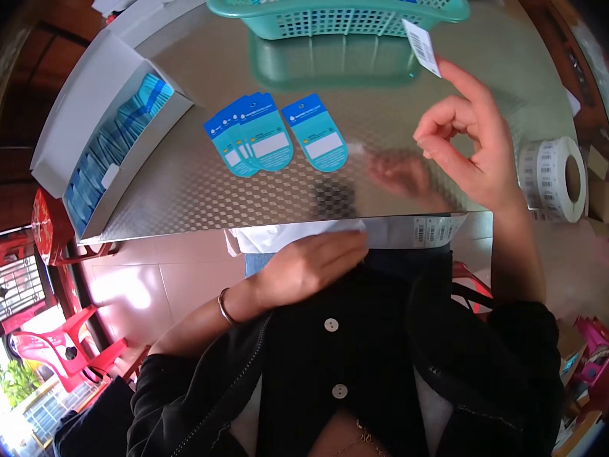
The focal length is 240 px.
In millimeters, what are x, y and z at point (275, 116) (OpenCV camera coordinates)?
(-33, -130, 250)

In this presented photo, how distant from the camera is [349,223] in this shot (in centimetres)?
33.6

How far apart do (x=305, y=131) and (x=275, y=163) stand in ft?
0.168

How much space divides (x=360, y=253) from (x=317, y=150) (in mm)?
127

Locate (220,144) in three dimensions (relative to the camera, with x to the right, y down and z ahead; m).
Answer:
(-0.101, -0.102, 0.258)

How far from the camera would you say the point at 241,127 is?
0.824 feet

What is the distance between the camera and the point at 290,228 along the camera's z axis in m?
0.362

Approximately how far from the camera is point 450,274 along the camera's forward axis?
1.232 feet

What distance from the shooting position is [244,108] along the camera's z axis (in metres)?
0.247

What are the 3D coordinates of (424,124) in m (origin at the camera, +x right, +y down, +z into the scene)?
(0.092, -0.080, 0.150)

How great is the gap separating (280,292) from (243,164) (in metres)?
0.154

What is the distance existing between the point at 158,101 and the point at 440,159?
1.061 ft

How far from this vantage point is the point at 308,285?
24.4cm

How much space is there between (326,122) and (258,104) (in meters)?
0.084

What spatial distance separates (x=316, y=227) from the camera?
1.106ft

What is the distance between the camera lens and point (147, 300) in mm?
965

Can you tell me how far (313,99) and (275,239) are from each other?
218mm

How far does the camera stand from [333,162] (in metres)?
0.259
